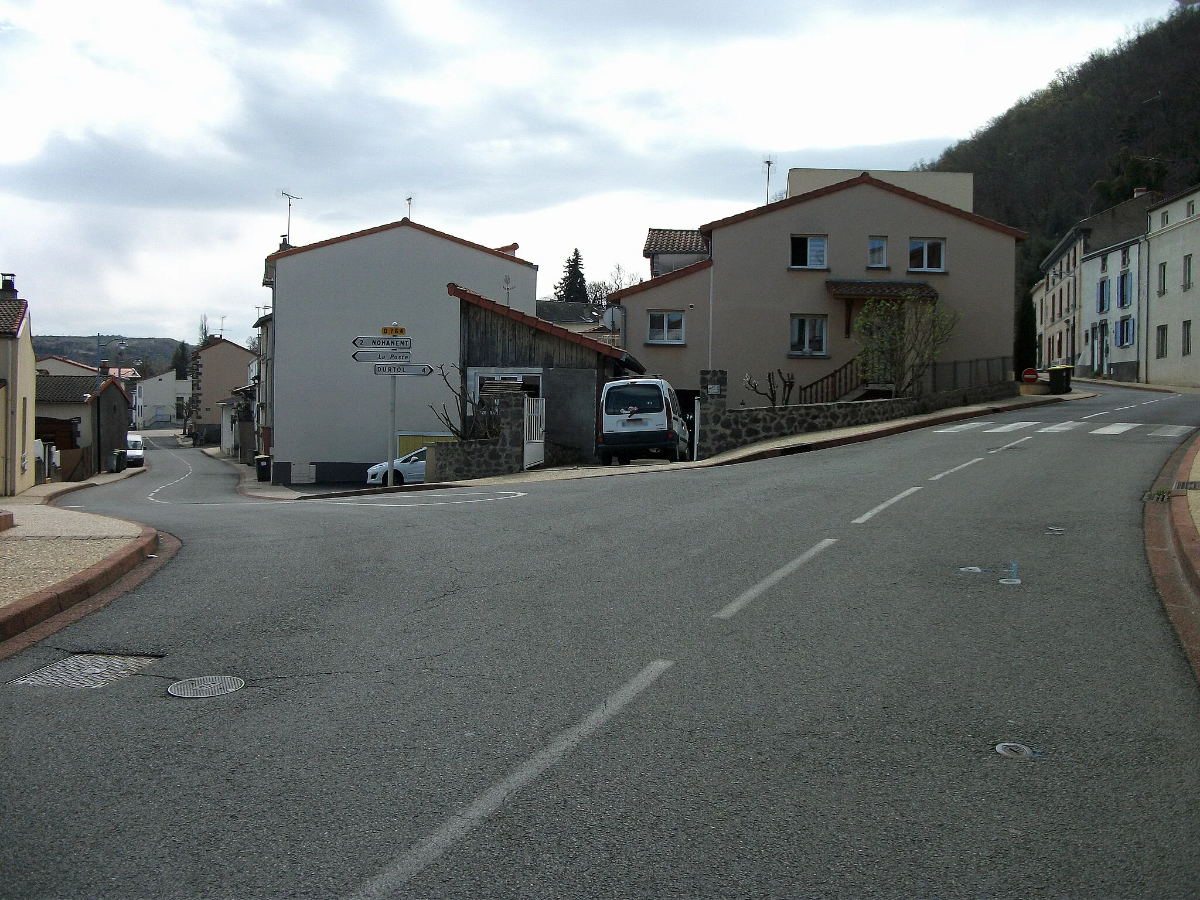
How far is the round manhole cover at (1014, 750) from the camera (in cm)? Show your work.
Opposite edges: (995, 749), (1033, 750)
True span ≈ 16.9 cm
Span in pixels = √((1033 - 995)² + (750 - 749)²) = 38 px
Focal length ≈ 1000 px
Depth = focal length × true span / span in pixels = 1000 × 16.9 / 38 = 444.7 cm
